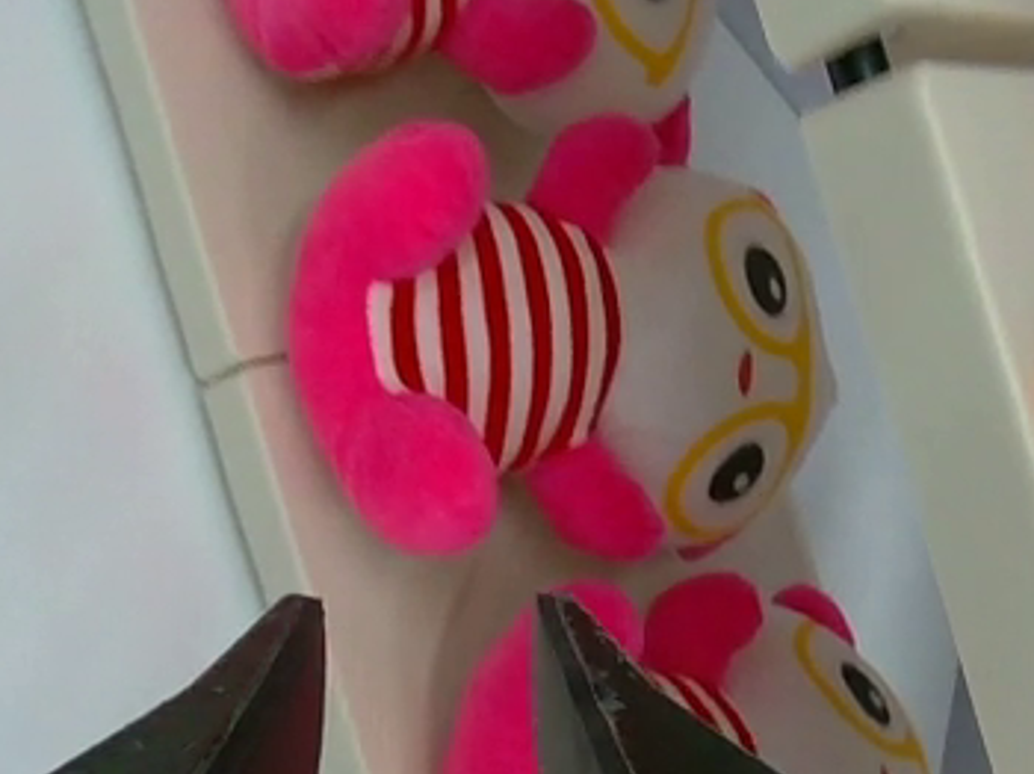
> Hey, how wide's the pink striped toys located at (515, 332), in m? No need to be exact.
Approximately 0.12 m
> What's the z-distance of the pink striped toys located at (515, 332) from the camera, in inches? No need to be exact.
Approximately 12 in
